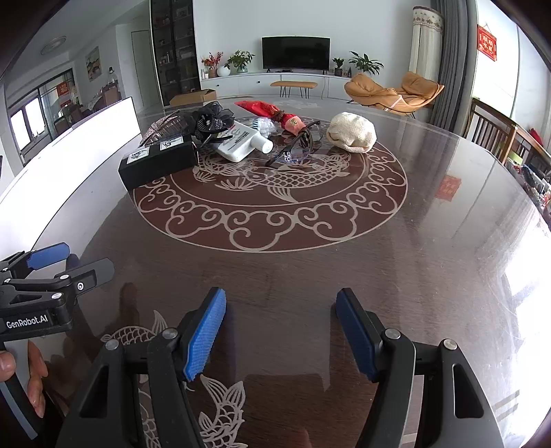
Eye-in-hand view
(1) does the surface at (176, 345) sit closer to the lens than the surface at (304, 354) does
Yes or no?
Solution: Yes.
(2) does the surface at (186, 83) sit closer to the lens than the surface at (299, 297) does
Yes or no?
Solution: No.
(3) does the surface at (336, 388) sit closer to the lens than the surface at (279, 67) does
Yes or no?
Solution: Yes.
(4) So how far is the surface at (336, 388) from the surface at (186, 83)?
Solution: 369.5 centimeters.
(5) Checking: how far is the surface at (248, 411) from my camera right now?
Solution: 8.3 centimeters.
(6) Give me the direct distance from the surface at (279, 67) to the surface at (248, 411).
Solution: 315.4 centimeters.
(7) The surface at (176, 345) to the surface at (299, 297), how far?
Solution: 8.1 centimeters.
